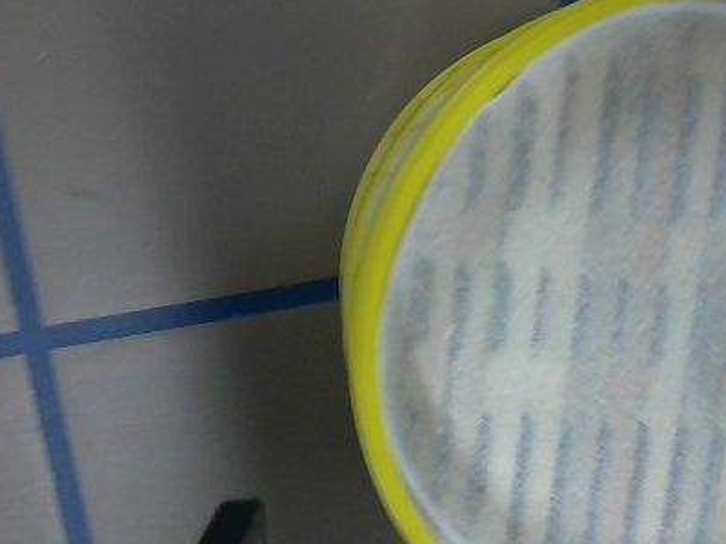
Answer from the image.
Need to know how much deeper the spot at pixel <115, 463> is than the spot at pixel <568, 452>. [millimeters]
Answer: 85
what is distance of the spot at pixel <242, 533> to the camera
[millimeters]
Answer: 140
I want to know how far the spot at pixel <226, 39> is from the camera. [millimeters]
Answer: 342
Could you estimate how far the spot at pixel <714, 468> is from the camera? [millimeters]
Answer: 293
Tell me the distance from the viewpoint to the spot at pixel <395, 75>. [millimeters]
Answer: 348
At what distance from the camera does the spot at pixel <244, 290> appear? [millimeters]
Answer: 362
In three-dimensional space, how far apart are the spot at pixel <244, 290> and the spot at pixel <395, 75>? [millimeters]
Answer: 110
